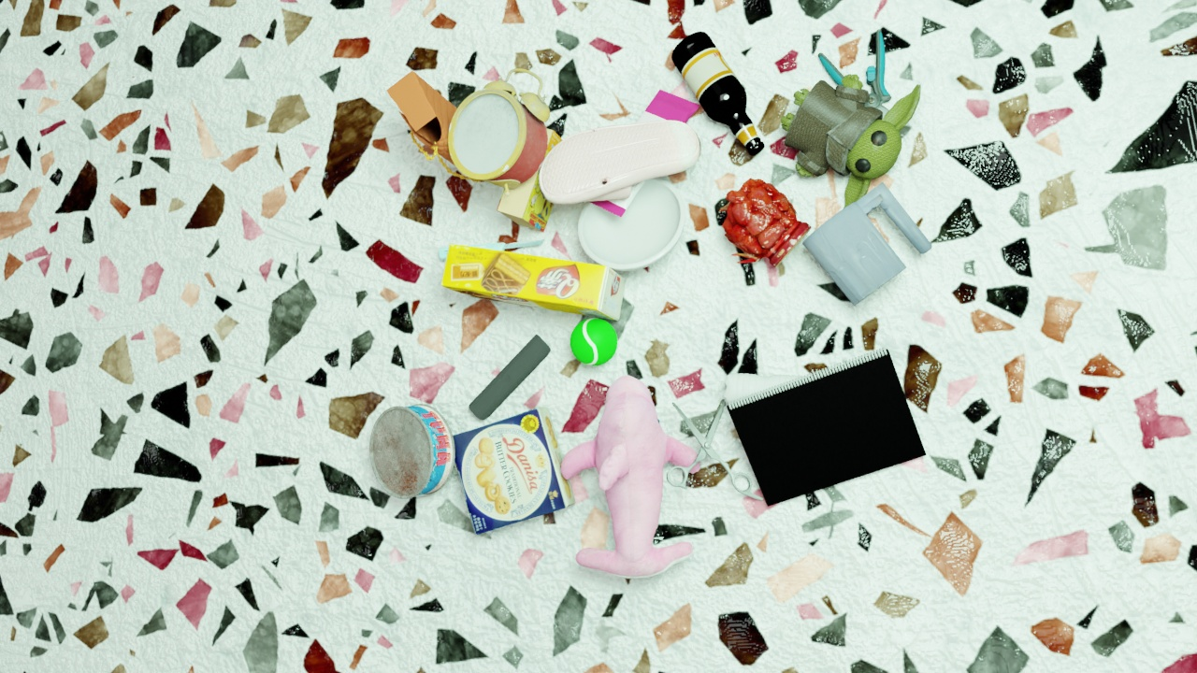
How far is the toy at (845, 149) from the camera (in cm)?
109.5
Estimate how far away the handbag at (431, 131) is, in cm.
120.1
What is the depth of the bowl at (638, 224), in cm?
117.2
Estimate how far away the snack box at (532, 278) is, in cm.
117.6
